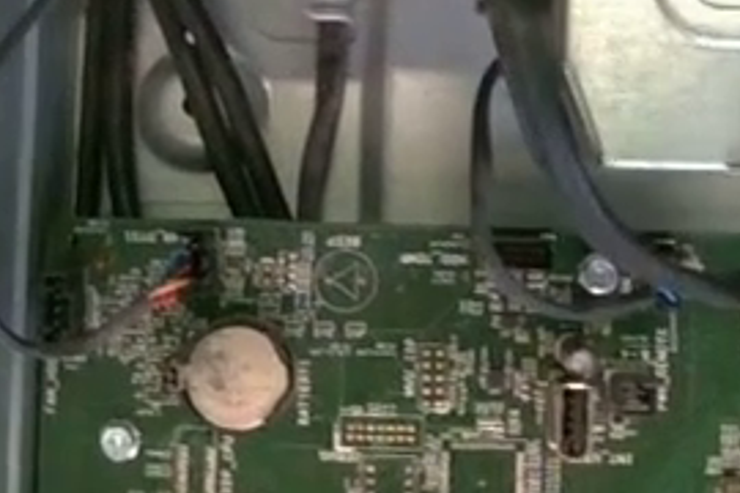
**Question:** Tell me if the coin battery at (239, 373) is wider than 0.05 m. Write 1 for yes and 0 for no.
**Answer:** 0

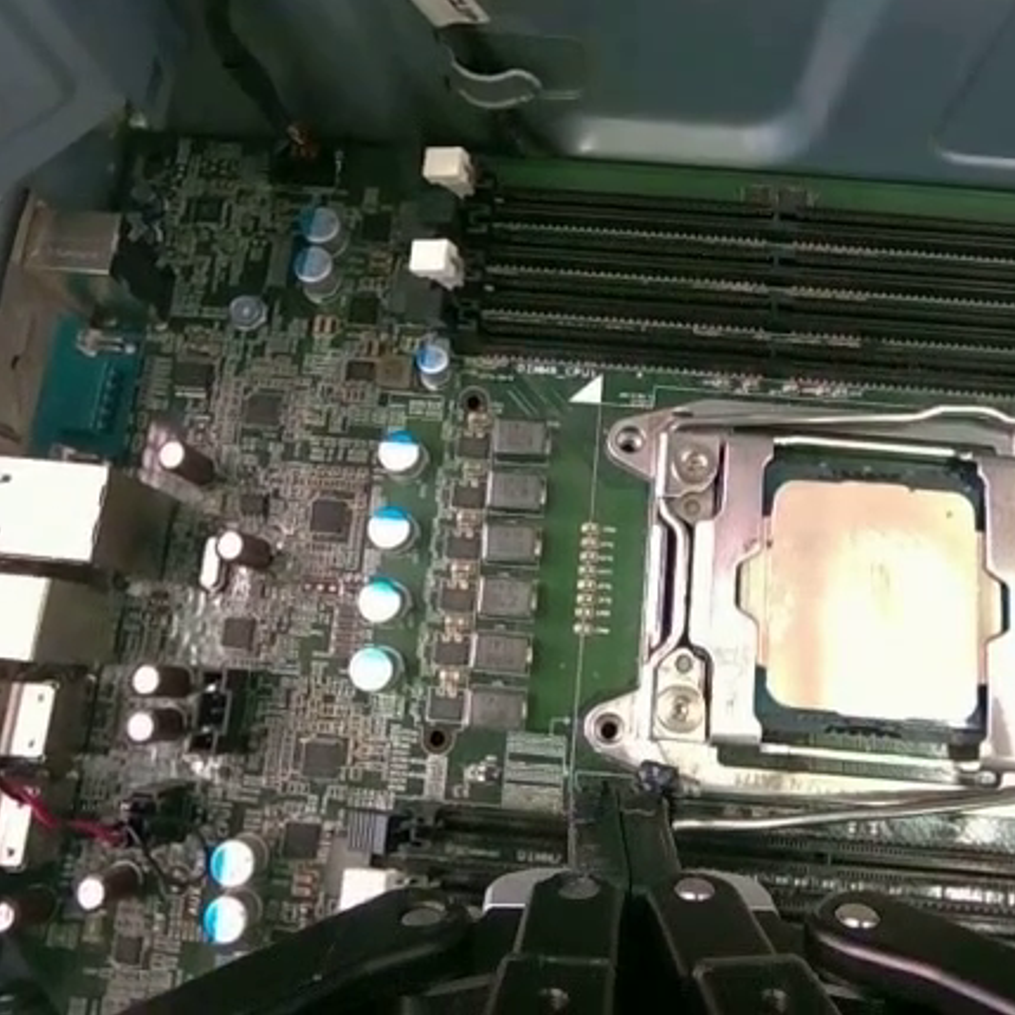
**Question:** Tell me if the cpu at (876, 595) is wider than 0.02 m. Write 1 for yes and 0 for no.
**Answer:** 1

